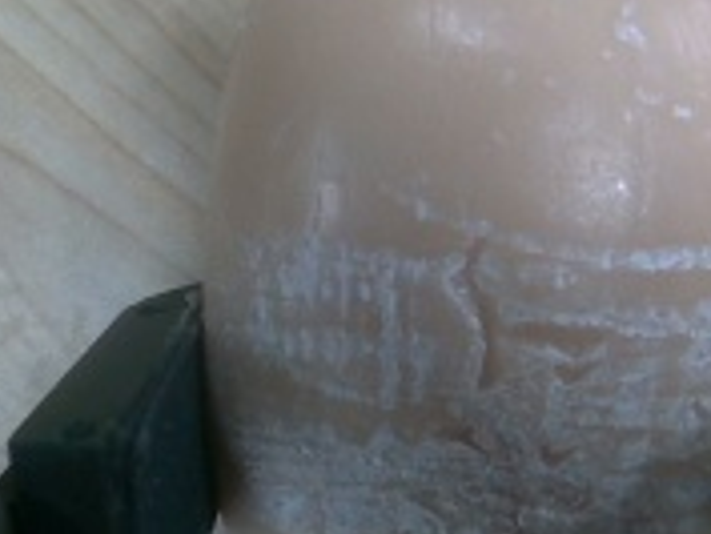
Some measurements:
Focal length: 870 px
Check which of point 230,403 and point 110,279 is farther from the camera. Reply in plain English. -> Of point 230,403 and point 110,279, the more distant from the viewpoint is point 110,279.
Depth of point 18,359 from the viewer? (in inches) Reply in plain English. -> The estimated depth of point 18,359 from the camera is 4.3 inches.
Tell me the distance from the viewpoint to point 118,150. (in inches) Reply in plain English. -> The depth of point 118,150 is 4.0 inches.
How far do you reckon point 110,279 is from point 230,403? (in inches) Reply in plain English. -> In the real scene, point 110,279 and point 230,403 are separated by 1.3 inches, point to point.
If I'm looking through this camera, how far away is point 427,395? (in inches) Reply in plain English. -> From where the picture was taken, point 427,395 is about 2.7 inches away.
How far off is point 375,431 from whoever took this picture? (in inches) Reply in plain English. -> In this image, the depth of point 375,431 is roughly 2.8 inches.
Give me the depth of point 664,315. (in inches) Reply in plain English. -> From where the picture was taken, point 664,315 is about 2.6 inches away.
